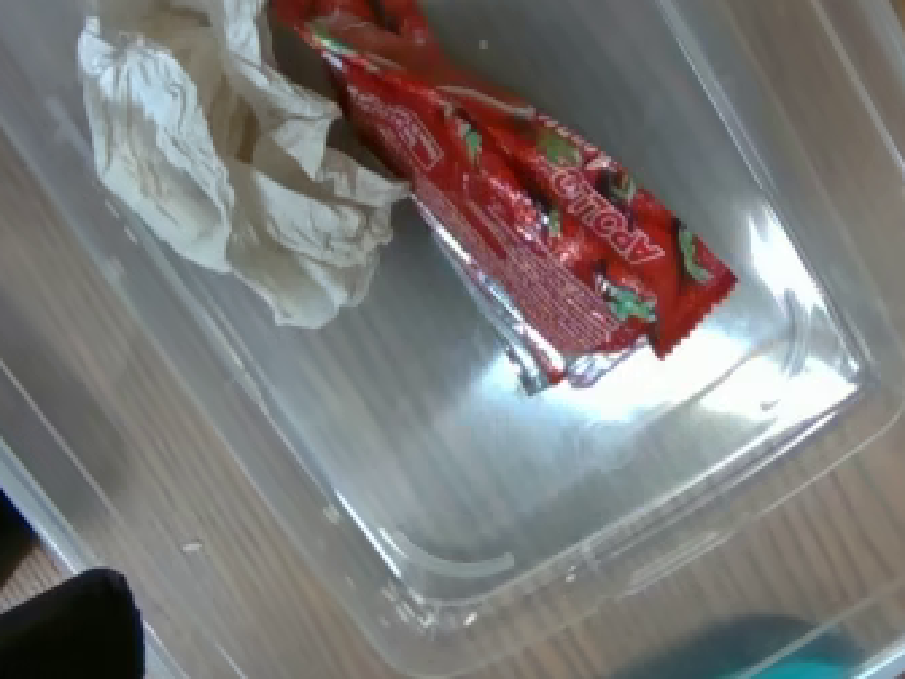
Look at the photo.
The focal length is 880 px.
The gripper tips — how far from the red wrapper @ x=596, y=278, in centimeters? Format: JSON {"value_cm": 14}
